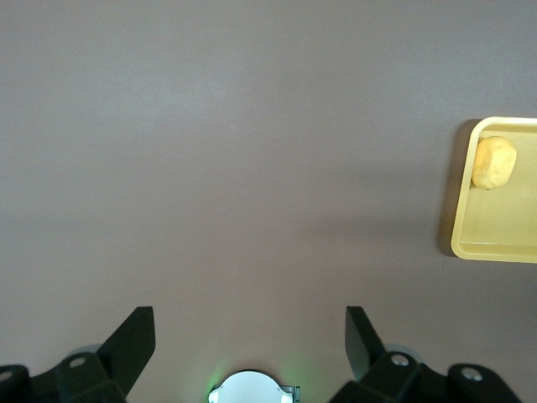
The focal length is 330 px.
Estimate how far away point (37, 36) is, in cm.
58.0
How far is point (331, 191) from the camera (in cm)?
61.8
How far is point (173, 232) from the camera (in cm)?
65.1
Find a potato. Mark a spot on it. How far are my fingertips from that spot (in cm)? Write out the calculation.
Where the fingertips would meet: pixel (250, 328), depth ~ 16.4 cm
Potato: pixel (497, 151), depth ~ 55.5 cm
Ahead = object depth - fingertip depth = 55.5 - 16.4 = 39.1 cm
Right of the fingertips ~ 40.0 cm
Down from the fingertips ~ -15.4 cm
Straight-line distance = sqrt(ahead**2 + right**2 + down**2) = sqrt(39.1**2 + 40.0**2 + (-15.4)**2) = 58.0 cm
